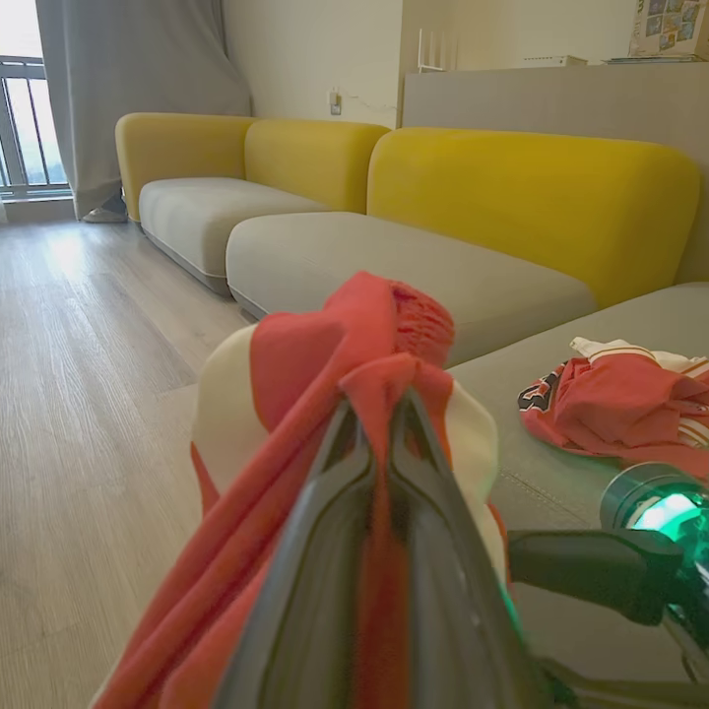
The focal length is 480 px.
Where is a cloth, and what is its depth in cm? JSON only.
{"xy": [626, 405], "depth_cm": 46.5}
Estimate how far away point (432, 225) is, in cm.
167.4
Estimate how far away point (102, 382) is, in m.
1.29
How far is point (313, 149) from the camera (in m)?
2.14
